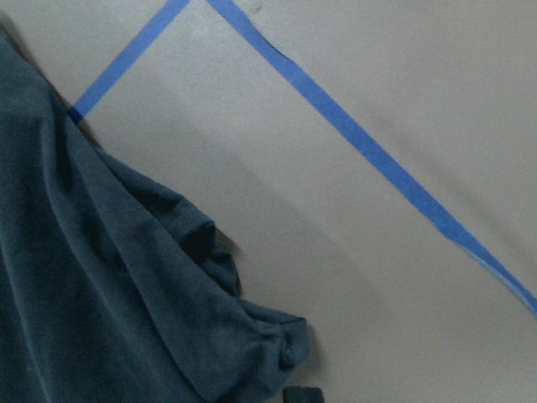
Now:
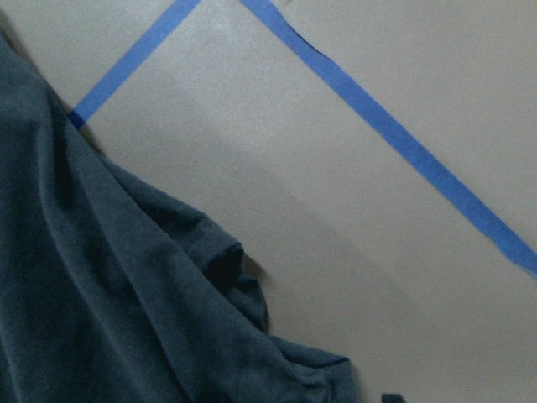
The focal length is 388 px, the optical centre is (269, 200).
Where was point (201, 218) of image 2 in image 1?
[180, 200]
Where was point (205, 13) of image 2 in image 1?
[186, 21]
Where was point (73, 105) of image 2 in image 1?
[72, 102]
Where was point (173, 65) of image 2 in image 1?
[158, 67]
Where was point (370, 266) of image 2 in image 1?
[326, 241]
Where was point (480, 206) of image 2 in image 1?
[420, 189]
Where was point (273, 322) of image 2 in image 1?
[244, 290]
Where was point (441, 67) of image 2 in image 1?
[390, 68]
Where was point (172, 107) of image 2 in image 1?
[157, 104]
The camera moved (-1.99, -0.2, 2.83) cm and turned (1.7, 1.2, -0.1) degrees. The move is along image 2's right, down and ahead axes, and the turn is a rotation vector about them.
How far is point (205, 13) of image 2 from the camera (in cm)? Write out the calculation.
Same point in image 1: (186, 21)
Lens distortion: small
With the camera's turn undone = (186, 21) rotated by (-1.7, -1.2, 0.1) degrees = (179, 34)
Disparity in x = 179 - 205 = -26 px
Pixels from centre = 179 - 269 = -90 px
Depth = (focal length × move right - pixels from centre × move ahead) / disparity = (388 × (-1.99) - (-90) × 2.83) / (-26) = (-772.12 - (-254.7)) / (-26) = -517.42 / (-26) = 19.9 cm
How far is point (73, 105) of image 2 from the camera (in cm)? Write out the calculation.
Same point in image 1: (72, 102)
Lens distortion: small
With the camera's turn undone = (72, 102) rotated by (-1.7, -1.2, 0.1) degrees = (63, 113)
Disparity in x = 63 - 73 = -10 px
Pixels from centre = 63 - 269 = -206 px
Depth = (focal length × move right - pixels from centre × move ahead) / disparity = (388 × (-1.99) - (-206) × 2.83) / (-10) = (-772.12 - (-582.98)) / (-10) = -189.14 / (-10) = 18.9 cm
